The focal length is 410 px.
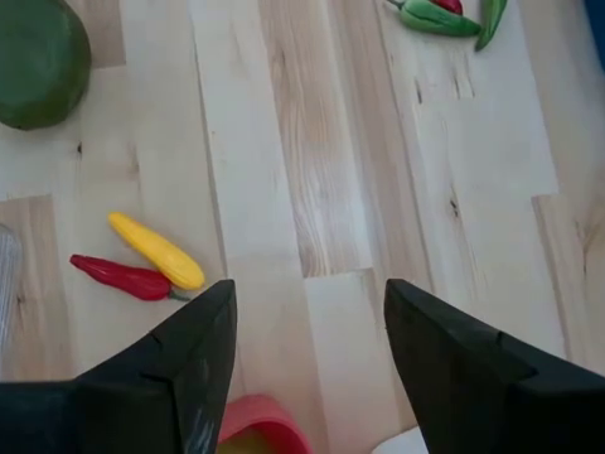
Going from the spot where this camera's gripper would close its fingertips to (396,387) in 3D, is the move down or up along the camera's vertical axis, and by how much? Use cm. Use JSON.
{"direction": "down", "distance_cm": 7.6}

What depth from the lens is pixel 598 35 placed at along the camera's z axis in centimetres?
28.7

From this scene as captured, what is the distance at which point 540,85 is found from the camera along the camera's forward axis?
28.3 cm

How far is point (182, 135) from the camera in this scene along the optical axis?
24.7cm

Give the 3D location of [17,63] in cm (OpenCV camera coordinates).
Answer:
(-14.6, -8.3, 19.8)

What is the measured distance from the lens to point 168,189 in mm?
242

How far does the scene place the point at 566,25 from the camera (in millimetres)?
291

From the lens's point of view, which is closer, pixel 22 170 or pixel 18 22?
pixel 18 22

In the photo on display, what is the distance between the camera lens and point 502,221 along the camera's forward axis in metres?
0.27

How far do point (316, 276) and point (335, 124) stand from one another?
0.316 ft

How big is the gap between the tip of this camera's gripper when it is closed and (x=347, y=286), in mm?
143

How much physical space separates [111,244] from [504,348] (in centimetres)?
21.9

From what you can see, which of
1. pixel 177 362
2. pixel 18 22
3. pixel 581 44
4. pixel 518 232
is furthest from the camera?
pixel 581 44

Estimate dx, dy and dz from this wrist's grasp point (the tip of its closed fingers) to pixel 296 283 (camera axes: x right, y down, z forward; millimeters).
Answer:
(-7, 14, 136)

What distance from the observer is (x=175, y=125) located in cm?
24.7

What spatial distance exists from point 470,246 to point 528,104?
0.344ft

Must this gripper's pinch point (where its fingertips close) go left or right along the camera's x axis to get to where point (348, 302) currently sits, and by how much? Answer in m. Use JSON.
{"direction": "right", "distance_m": 0.024}

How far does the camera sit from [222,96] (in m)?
0.25

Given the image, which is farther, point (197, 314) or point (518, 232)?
point (518, 232)

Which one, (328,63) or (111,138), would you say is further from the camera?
(328,63)

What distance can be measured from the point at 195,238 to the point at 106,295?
0.201ft

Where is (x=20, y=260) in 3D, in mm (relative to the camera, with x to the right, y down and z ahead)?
(-164, 19, 225)

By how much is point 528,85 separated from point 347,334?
0.20 m

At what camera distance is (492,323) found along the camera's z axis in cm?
25.9

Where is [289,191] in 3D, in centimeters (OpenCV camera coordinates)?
(-0.9, -2.2, 25.2)

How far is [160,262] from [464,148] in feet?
0.66

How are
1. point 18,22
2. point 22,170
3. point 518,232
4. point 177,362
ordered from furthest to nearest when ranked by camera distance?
1. point 518,232
2. point 22,170
3. point 18,22
4. point 177,362
